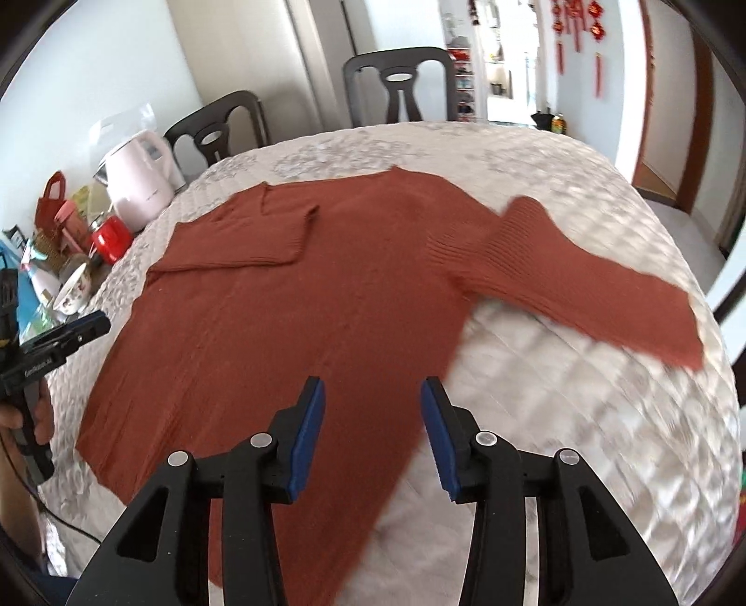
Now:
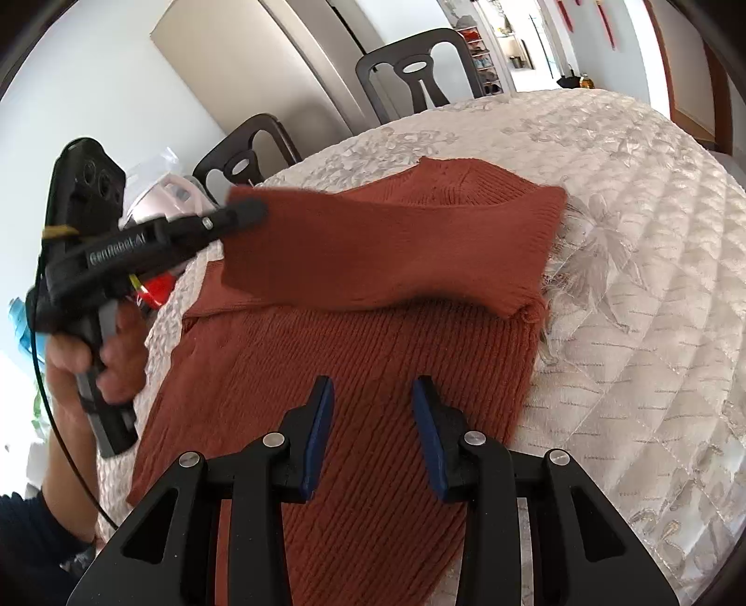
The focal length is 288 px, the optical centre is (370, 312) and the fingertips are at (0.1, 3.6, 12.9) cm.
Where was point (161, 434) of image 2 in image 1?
[119, 379]
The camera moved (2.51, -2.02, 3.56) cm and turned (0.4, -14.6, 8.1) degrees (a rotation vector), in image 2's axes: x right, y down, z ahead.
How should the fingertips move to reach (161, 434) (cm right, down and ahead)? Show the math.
In image 1: (119, 379)
Lens distortion: too large to triangulate
Depth ≈ 18.6 cm
Right of the camera ≈ -18.4 cm
Down from the camera ≈ 10.7 cm
From the fingertips = (right, down, depth) - fingertips = (-18.4, 10.7, 18.6) - (0.1, 3.6, 12.9) = (-18.5, 7.1, 5.7) cm
Between the fingers? no
